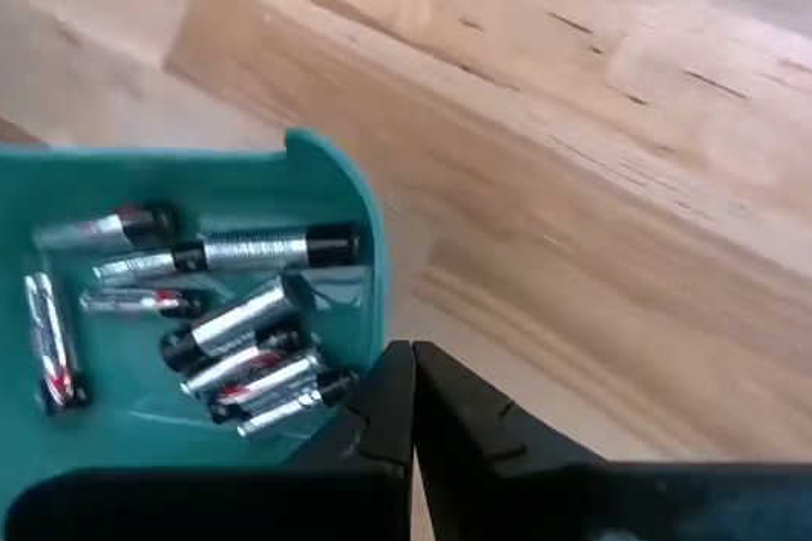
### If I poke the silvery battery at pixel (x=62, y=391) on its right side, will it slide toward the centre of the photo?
No

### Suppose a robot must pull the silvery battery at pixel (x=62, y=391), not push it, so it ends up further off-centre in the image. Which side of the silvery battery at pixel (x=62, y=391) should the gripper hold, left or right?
Left

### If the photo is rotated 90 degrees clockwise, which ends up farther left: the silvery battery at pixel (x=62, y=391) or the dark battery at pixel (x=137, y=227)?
The silvery battery

